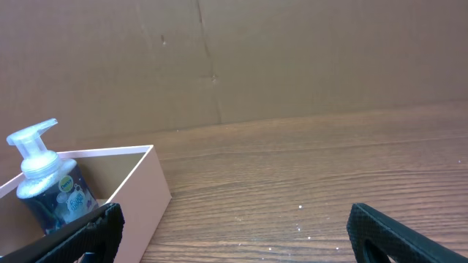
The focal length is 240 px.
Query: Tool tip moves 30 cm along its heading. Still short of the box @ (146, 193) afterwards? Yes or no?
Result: No
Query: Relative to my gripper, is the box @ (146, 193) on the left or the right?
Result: Left
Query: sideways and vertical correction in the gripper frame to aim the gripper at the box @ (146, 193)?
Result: 11.8 cm left, then 14.3 cm down
